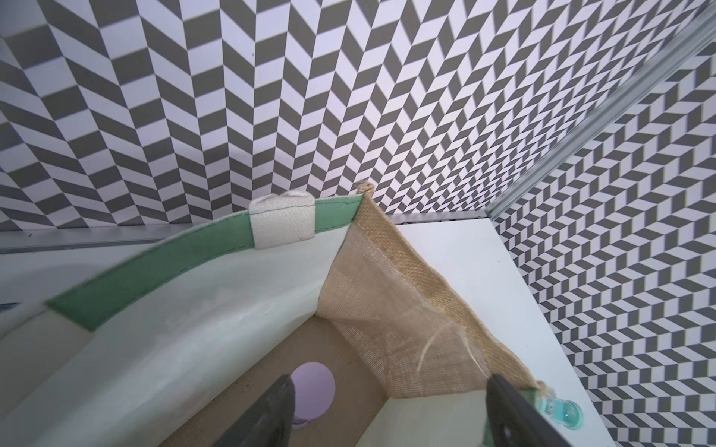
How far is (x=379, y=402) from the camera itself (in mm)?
337

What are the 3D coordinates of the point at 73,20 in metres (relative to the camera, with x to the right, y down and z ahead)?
(-0.202, -0.135, 0.170)

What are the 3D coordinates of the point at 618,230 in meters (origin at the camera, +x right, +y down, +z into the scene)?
(0.506, -0.006, 0.515)

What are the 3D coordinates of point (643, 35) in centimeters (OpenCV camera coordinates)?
(40.5, -27.9, 37.4)

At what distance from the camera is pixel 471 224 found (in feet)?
2.178

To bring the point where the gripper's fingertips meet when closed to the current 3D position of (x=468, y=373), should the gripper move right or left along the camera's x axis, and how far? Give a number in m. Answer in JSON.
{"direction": "right", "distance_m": 0.076}

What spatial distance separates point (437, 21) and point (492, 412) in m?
0.310

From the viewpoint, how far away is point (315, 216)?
171 millimetres

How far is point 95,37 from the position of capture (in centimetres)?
18.0

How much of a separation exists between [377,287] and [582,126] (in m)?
0.573

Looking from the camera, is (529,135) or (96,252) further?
(529,135)

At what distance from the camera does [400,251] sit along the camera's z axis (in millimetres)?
193

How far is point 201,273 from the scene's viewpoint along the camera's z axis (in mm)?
141

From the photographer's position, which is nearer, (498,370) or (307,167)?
(498,370)

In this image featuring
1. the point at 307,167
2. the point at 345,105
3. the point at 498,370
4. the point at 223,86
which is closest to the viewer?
the point at 498,370

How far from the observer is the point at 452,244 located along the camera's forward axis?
1.943 ft

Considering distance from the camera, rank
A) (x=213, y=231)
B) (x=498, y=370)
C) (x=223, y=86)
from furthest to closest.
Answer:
(x=223, y=86) > (x=498, y=370) > (x=213, y=231)

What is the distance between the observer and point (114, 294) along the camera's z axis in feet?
0.364

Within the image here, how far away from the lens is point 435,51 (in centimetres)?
28.1

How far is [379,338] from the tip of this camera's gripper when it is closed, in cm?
24.5

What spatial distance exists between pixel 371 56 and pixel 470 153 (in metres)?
0.283

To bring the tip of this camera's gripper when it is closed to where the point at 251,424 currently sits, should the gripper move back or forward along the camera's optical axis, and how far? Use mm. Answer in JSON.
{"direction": "back", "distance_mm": 28}

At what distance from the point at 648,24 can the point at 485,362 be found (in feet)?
1.701

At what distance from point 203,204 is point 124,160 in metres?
0.094

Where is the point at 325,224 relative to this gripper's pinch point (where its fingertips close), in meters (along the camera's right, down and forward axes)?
(-0.034, -0.057, 0.092)

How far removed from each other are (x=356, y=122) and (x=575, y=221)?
55.8 centimetres

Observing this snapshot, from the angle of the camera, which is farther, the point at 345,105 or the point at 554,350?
the point at 554,350
